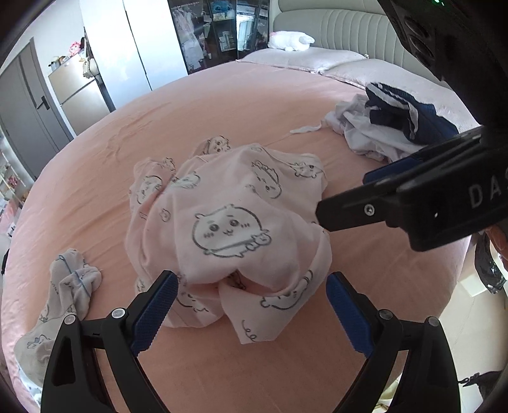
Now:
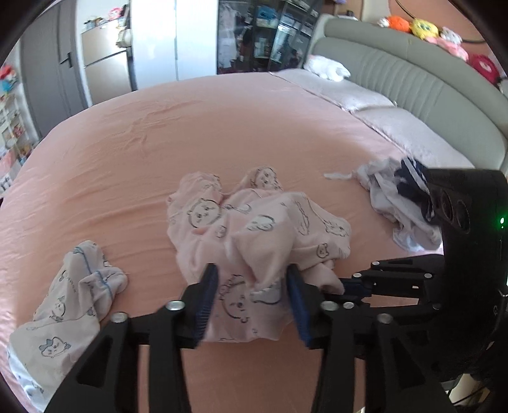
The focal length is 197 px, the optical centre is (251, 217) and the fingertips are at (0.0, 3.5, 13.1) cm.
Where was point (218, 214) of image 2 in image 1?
[159, 187]
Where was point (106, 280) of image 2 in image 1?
[81, 278]
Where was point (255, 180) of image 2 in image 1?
[207, 151]
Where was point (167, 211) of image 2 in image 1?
[129, 202]
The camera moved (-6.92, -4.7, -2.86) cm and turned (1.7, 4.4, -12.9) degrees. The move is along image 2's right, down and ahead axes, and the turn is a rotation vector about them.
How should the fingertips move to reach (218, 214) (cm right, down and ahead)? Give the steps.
Same point in image 1: (159, 187)
Lens distortion: too large to triangulate
Depth ≈ 21.9 cm
Right of the camera = (x − centre x) × depth / focal length = (218 − 251) × 21.9 / 197 = -3.7 cm
Down from the camera = (y − centre y) × depth / focal length = (214 − 217) × 21.9 / 197 = -0.3 cm
Offset = (right, down, depth) − fingertips = (-3.7, -0.3, 21.9) − (0.0, 3.5, 13.1) = (-3.7, -3.8, 8.8) cm
Between the fingers? no
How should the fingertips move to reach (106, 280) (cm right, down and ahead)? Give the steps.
Same point in image 1: (81, 278)
Lens distortion: too large to triangulate
Depth ≈ 18.7 cm
Right of the camera ≈ -18.2 cm
Down from the camera ≈ 7.8 cm
Offset = (right, down, depth) − fingertips = (-18.2, 7.8, 18.7) − (0.0, 3.5, 13.1) = (-18.2, 4.3, 5.6) cm
Between the fingers? no
